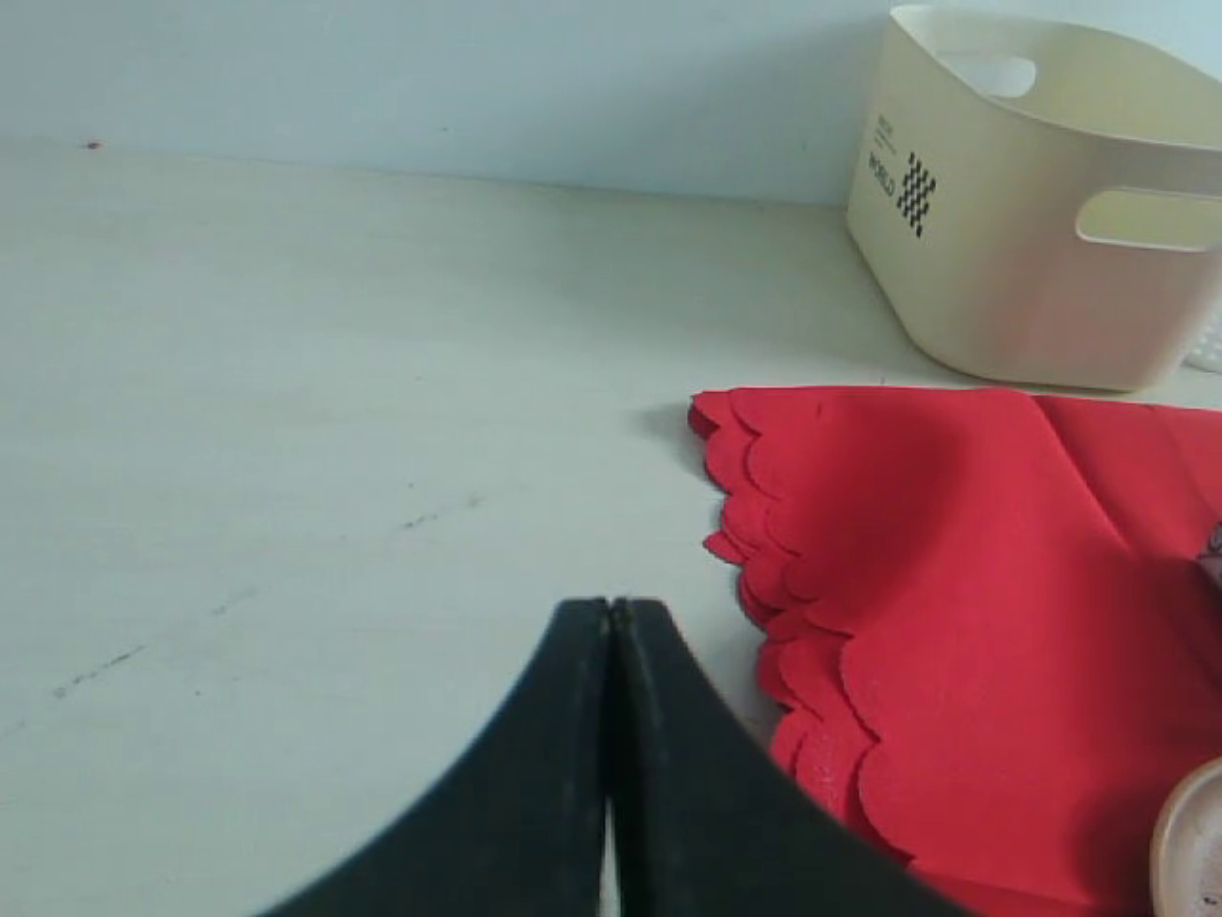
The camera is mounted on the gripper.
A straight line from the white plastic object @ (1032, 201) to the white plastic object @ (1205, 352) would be 19 cm long.
